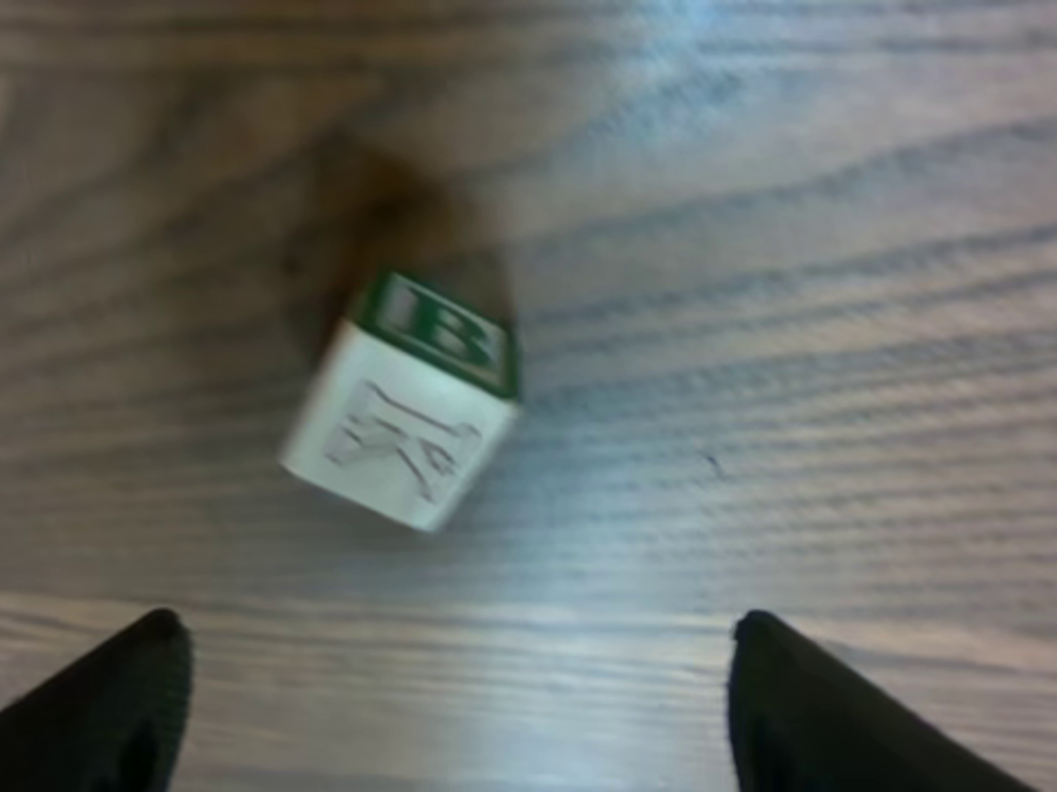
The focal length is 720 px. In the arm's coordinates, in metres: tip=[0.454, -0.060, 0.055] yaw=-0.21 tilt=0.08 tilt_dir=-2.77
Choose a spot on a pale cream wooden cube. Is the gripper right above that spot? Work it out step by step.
Pale cream wooden cube: pixel (410, 410)
Spot straight below the gripper: (457, 511)
Offset right in the image ≈ -0.008 m
Offset up in the image ≈ 0.020 m
Image right, in the arm's axes = (cos(yaw), sin(yaw)) = (cos(-0.21), sin(-0.21)) = (0.978, -0.208)
Image up, in the arm's axes = (-sin(yaw), cos(yaw)) = (0.208, 0.978)
Move = offset right × image right + offset up × image up = -0.008 × (0.978, -0.208) + 0.020 × (0.208, 0.978) = (-0.004, 0.021) m
Goal = tip + move = (0.454, -0.060) + (-0.004, 0.021) = (0.450, -0.039) m
Distance to move = √((-0.004)² + 0.021²) = 0.021 m
Lined up (within 0.02 m)? 0.021 ≥ 0.02, so no
